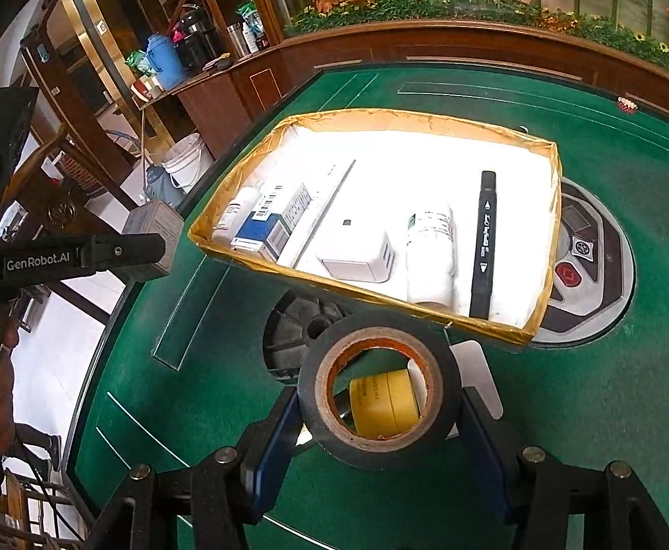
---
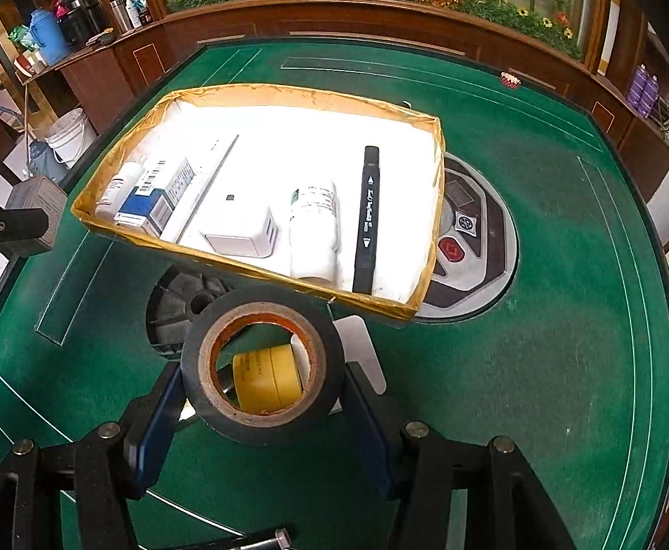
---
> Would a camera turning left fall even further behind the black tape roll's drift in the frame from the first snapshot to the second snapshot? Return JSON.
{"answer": "no"}
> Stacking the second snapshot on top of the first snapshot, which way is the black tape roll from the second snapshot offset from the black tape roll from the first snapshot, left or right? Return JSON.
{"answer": "left"}
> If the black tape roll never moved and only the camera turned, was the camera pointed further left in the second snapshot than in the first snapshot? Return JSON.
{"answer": "no"}
